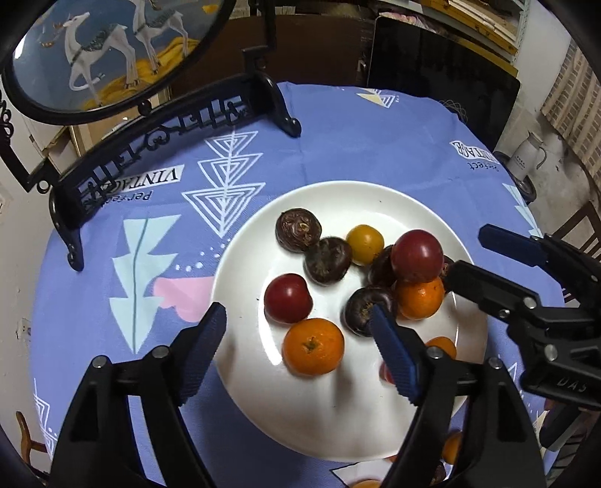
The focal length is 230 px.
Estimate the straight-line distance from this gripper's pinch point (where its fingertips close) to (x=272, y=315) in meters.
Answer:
0.043

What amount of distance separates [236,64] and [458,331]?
1.081 metres

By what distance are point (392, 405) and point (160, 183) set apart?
37.3 cm

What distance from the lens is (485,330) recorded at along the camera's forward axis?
156 mm

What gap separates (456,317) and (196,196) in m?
0.323

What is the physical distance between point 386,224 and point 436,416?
209 millimetres

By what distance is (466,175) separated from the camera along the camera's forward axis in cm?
28.8

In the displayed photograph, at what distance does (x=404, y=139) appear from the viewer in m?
0.325

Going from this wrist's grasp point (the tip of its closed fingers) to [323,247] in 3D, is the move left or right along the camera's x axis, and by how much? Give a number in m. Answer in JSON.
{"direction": "right", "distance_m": 0.022}

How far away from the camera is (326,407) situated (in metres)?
0.152

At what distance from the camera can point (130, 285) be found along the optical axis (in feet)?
0.659

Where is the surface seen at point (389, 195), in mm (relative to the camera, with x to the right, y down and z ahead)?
(98, -54, 228)

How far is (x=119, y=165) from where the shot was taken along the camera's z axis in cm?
23.5

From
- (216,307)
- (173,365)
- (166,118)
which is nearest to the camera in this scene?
(173,365)

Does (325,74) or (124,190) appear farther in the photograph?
(325,74)

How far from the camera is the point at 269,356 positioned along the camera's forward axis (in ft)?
0.561

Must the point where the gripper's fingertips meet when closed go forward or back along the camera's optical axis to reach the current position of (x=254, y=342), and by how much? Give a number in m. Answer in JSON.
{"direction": "forward", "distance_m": 0.044}

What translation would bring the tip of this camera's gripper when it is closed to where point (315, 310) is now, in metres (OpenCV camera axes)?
(0.016, 0.020, 0.062)

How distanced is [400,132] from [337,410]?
1.333 ft

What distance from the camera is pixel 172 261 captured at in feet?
0.710

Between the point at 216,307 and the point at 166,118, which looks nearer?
the point at 216,307

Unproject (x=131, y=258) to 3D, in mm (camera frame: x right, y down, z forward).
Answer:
(-190, 13, 215)

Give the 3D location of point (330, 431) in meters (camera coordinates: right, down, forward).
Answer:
(0.026, 0.144, 0.135)

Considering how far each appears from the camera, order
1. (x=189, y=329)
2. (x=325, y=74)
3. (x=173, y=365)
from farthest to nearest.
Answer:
(x=325, y=74) > (x=189, y=329) > (x=173, y=365)

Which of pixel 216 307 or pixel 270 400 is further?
pixel 270 400

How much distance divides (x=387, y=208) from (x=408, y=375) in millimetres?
196

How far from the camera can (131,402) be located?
0.143 meters
